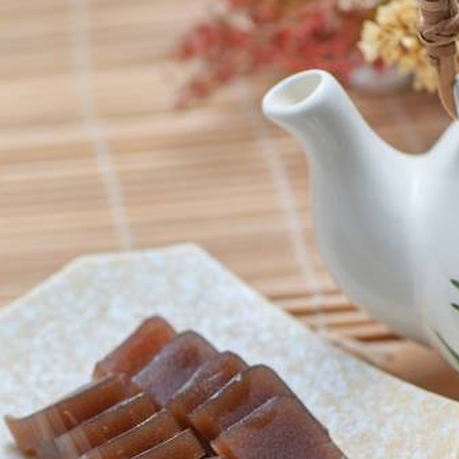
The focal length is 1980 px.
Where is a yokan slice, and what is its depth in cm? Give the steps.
Position in the image: (278, 436)
Opposite edges: (212, 443), (329, 436)
Apparent size = sqrt((329 - 212)^2 + (443 - 436)^2) = 117 px
Real size: about 3.7 cm
Distance = focal length * real size / apparent size = 1980 * 3.7 / 117 = 62.6 cm
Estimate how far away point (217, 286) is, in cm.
71.7
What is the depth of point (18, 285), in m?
0.776
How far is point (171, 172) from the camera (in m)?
0.838
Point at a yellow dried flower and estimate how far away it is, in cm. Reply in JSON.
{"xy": [408, 47], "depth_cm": 65.5}
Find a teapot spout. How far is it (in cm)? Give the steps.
Position in the image: (356, 197)
Opposite edges: (304, 73), (417, 340)
Apparent size = sqrt((417 - 304)^2 + (340 - 73)^2) = 290 px
Real size: about 9.4 cm
Distance = focal length * real size / apparent size = 1980 * 9.4 / 290 = 64.2 cm
